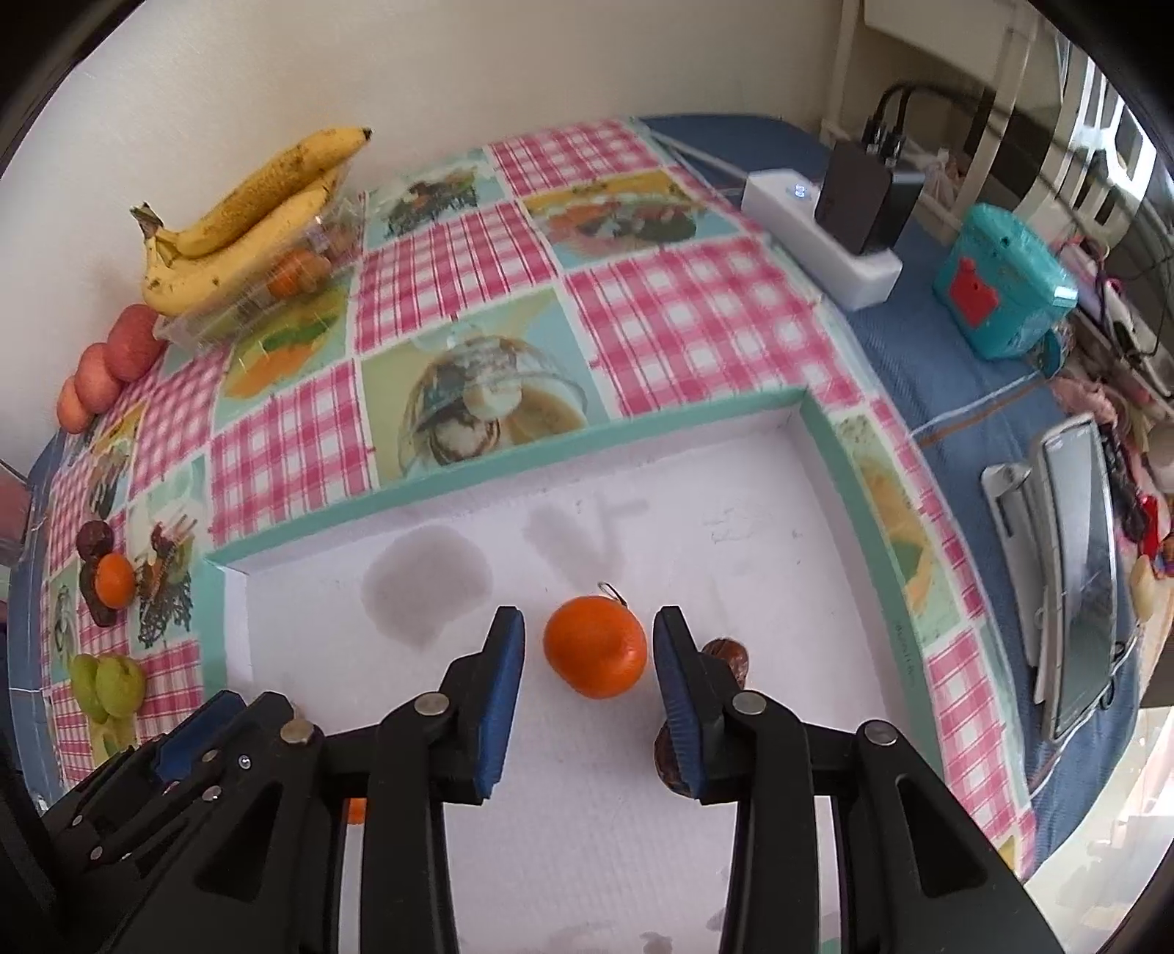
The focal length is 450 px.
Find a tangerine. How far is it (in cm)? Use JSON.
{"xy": [593, 641], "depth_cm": 11.7}
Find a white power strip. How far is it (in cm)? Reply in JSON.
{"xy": [780, 200], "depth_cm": 21.9}
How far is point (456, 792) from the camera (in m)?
0.063
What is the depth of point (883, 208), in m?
0.159
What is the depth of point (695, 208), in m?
0.250
